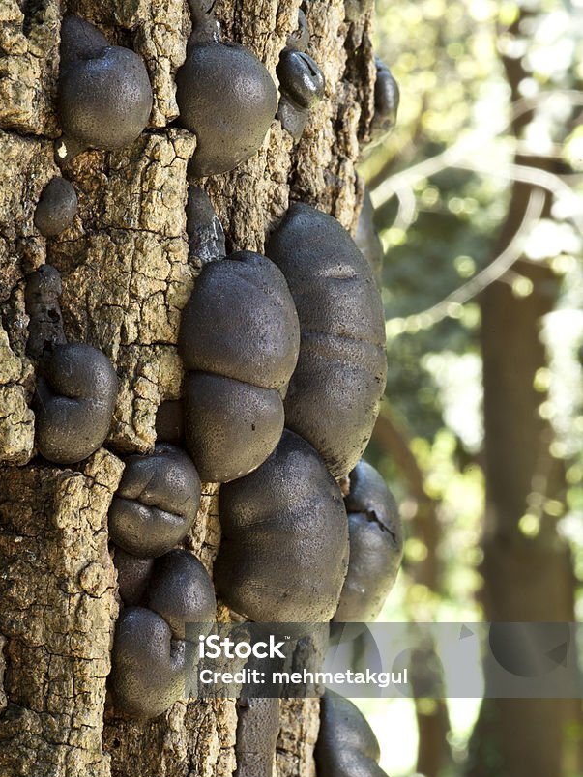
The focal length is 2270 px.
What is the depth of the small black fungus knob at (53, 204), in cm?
83.1
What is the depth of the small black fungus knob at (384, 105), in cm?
99.3
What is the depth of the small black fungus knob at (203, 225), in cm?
86.4
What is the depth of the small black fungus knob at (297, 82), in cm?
89.8
